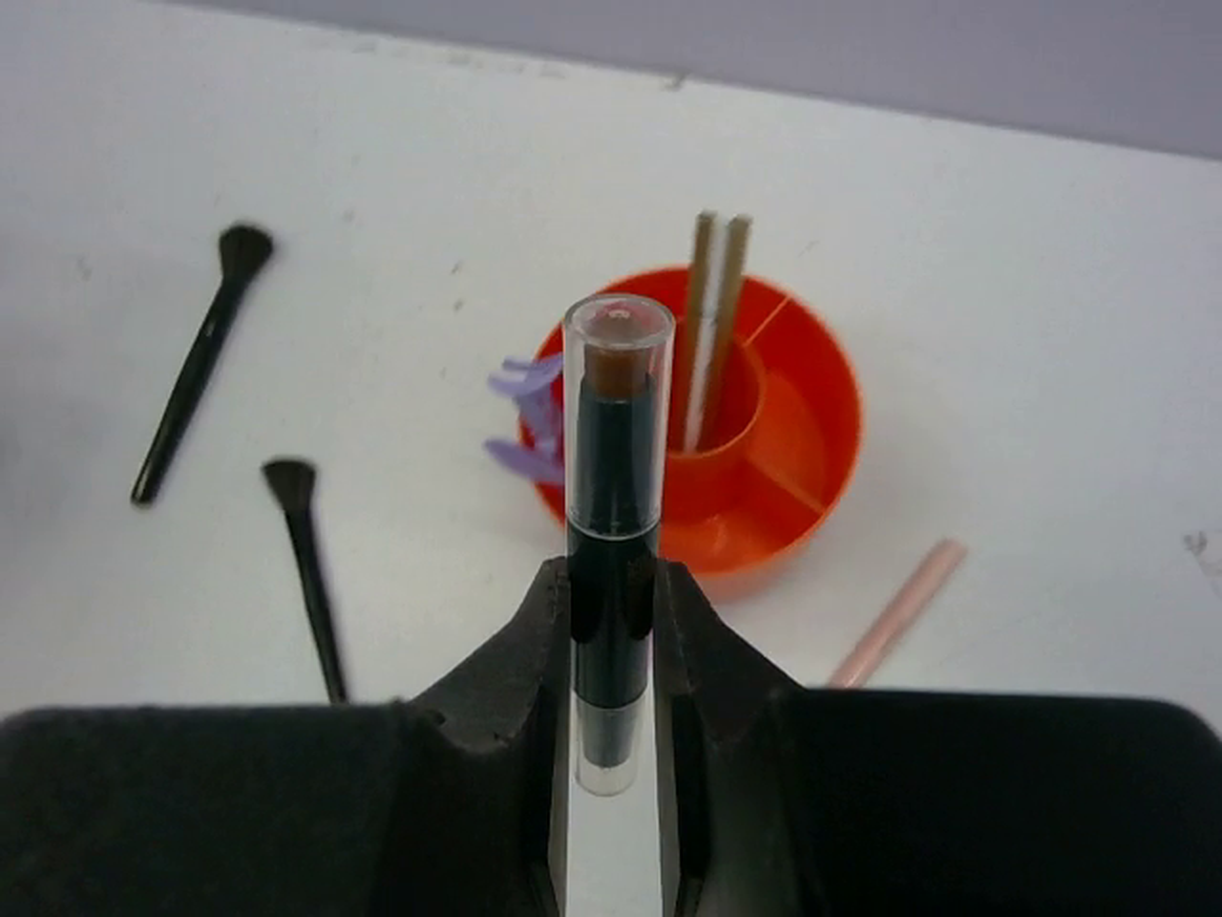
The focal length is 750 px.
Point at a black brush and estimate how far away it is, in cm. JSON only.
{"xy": [243, 247], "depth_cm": 47.6}
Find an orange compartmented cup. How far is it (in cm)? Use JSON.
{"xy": [749, 497], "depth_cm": 33.7}
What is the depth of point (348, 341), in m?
0.46
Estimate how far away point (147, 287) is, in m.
0.48
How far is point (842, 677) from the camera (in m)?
0.37
